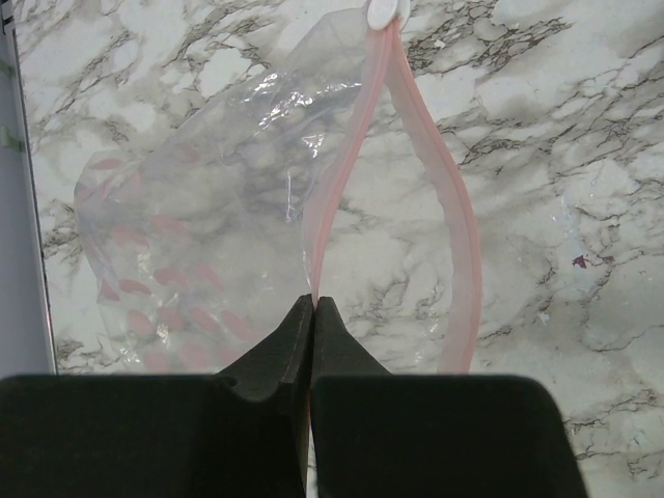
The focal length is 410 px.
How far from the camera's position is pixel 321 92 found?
0.35 metres

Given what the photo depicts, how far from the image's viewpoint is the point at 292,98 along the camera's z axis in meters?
0.36

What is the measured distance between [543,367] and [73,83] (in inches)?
21.40

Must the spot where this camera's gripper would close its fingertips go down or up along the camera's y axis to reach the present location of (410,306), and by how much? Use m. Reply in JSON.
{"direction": "down", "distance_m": 0.022}

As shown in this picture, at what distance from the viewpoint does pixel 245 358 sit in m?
0.09

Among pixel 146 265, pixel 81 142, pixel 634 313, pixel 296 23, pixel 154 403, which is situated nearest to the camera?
pixel 154 403

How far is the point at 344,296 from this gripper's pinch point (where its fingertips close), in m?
0.19

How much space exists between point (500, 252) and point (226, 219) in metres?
0.23

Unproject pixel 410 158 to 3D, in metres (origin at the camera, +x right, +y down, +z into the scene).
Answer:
(0.060, -0.076, 0.324)

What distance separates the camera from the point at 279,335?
0.10 meters

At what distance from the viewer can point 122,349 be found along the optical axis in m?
0.41

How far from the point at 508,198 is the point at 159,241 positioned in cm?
31.6

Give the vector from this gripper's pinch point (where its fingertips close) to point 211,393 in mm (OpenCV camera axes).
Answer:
(-4, -7, -114)

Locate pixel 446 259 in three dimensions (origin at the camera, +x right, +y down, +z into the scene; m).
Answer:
(0.085, 0.004, 0.311)

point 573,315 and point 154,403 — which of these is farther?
point 573,315

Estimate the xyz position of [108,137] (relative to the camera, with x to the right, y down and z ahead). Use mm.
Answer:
(-242, -124, 429)

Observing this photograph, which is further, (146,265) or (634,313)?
(146,265)

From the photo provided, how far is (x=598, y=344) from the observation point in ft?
0.91

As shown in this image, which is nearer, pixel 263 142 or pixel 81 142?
pixel 263 142

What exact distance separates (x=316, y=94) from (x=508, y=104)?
0.512 ft

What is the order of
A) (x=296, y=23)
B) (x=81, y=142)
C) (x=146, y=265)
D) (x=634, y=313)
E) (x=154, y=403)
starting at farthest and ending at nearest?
(x=81, y=142) → (x=146, y=265) → (x=296, y=23) → (x=634, y=313) → (x=154, y=403)

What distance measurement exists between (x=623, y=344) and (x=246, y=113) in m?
0.35

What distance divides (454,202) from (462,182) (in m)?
0.02

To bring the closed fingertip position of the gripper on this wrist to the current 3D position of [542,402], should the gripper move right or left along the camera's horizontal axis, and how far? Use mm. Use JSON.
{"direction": "right", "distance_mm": 23}

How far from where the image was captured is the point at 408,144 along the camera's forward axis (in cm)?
32.4

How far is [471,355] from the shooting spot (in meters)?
0.30

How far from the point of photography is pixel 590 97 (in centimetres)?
28.3
